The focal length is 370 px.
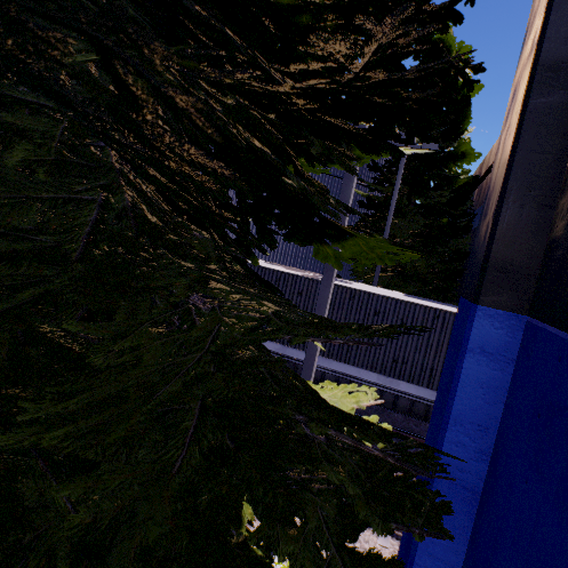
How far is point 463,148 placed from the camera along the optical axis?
16.1m

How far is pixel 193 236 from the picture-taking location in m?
3.36

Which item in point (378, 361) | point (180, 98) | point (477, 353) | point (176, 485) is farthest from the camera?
point (378, 361)

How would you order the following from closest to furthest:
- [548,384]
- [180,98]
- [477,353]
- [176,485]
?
[180,98], [176,485], [548,384], [477,353]

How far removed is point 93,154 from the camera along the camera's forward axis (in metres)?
2.94

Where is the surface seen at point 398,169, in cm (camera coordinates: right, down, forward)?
(499, -499, 1550)

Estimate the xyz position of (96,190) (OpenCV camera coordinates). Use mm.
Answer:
(-1308, -662, 2604)

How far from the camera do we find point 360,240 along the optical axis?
4.15 meters

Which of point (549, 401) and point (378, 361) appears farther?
point (378, 361)

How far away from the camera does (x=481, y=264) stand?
3.64 m

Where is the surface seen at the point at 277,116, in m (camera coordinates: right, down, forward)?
(-0.05, -1.36, 2.90)

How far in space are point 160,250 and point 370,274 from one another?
48.6ft

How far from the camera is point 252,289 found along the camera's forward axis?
2583 mm

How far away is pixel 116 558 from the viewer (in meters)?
1.73

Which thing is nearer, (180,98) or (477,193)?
(180,98)

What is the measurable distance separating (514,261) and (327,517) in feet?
9.33

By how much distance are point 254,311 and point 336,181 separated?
18.0 m

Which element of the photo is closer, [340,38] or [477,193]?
[340,38]

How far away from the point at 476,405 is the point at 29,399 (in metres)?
3.86

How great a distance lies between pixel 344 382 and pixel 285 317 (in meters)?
10.3

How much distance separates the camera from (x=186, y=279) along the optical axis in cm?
215

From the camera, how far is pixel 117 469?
2.82ft

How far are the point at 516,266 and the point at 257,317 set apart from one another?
3.01 metres
